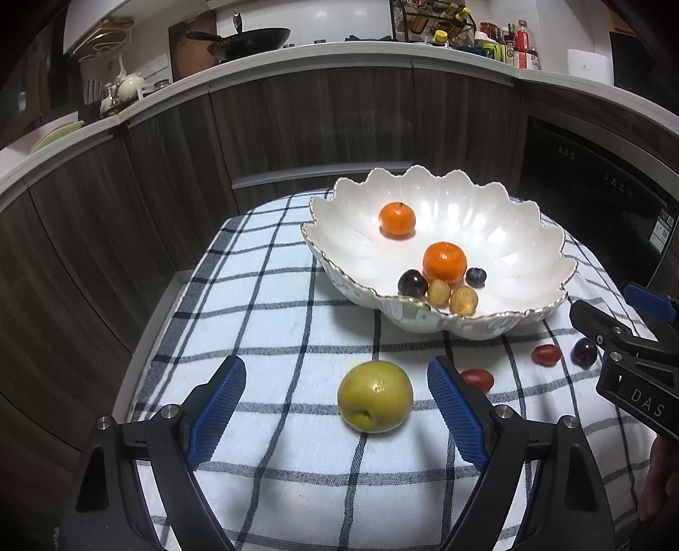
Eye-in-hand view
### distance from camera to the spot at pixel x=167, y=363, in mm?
approx. 201mm

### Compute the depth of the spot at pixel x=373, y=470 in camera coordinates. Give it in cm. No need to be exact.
approx. 14cm

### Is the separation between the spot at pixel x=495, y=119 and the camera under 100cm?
yep

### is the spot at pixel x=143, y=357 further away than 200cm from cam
nope

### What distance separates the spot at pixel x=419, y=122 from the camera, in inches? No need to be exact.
approx. 25in

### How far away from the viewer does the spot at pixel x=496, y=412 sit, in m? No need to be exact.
approx. 0.07m

